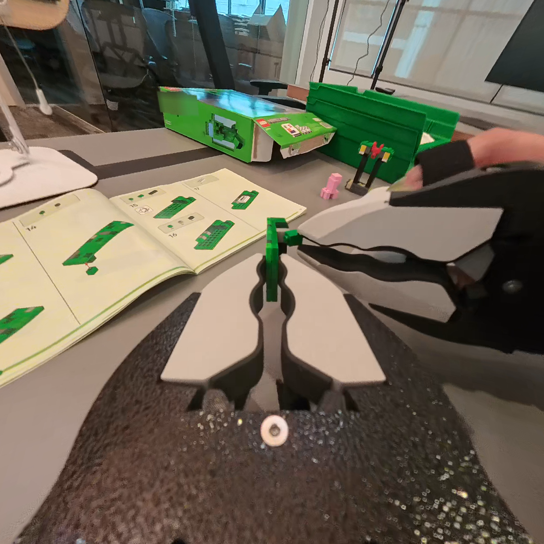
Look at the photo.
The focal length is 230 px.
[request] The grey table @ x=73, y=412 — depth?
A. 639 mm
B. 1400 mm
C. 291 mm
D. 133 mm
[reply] D
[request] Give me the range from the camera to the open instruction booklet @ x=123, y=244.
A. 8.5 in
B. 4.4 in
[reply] A
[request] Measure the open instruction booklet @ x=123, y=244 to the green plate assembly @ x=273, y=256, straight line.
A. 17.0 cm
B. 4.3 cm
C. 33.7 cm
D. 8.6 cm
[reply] A
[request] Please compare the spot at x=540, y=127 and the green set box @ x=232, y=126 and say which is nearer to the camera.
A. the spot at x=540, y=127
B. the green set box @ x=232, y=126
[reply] B
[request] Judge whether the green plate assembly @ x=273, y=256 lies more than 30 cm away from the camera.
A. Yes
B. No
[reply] B
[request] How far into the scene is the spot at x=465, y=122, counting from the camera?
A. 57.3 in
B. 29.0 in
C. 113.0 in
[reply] B
